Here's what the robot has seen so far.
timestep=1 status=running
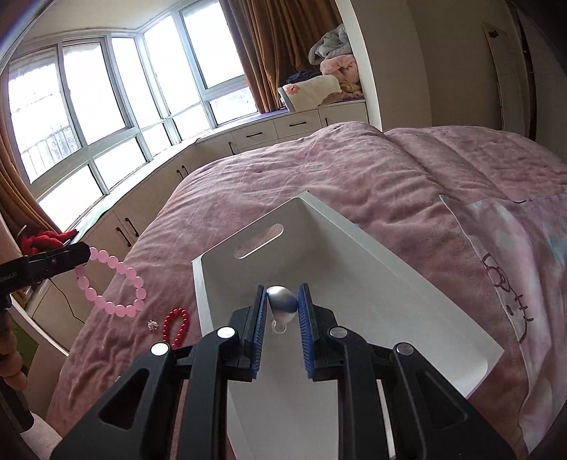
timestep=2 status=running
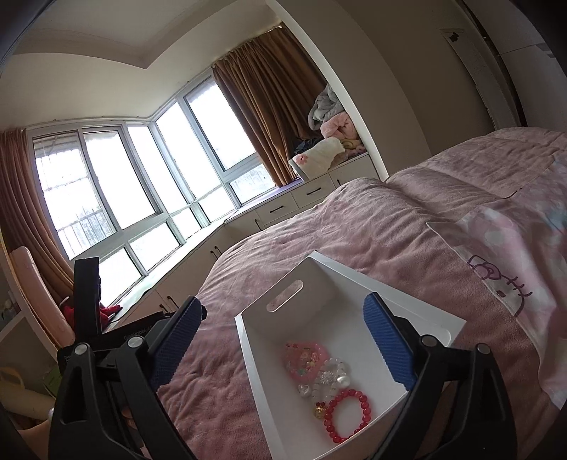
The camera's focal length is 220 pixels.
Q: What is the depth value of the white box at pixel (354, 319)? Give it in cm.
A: around 31.9 cm
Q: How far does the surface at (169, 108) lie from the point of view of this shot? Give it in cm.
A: around 221.5 cm
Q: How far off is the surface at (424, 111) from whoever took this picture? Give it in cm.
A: around 114.2 cm
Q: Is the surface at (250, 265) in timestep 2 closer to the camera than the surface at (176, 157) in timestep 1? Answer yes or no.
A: yes
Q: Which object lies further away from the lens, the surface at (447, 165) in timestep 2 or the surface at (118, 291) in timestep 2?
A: the surface at (118, 291) in timestep 2
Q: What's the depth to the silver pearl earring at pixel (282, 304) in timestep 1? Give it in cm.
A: around 11.4 cm
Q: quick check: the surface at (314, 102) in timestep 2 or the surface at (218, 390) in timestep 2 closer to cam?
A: the surface at (218, 390) in timestep 2
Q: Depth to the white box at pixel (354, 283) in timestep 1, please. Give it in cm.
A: around 25.8 cm
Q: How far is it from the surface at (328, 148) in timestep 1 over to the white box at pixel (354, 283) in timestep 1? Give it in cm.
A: around 44.8 cm
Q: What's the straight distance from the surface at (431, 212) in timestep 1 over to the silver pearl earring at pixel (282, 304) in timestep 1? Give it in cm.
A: around 27.6 cm
